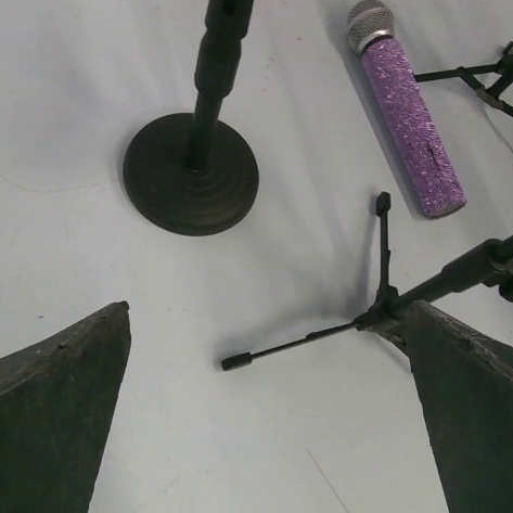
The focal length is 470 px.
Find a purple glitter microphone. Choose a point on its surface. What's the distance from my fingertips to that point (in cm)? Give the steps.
Where the fingertips would meet: pixel (267, 313), depth ≈ 14.9 cm
Purple glitter microphone: pixel (372, 41), depth ≈ 46.3 cm
Forward = object depth - fingertip depth = 46.3 - 14.9 = 31.4 cm
Right of the fingertips ≈ 10.1 cm
Down from the fingertips ≈ -23.0 cm
Straight-line distance = √(forward² + right² + down²) = √(31.4² + 10.1² + (-23.0)²) = 40.2 cm
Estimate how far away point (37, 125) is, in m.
0.37
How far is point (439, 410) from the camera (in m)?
0.12
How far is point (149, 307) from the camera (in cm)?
33.8
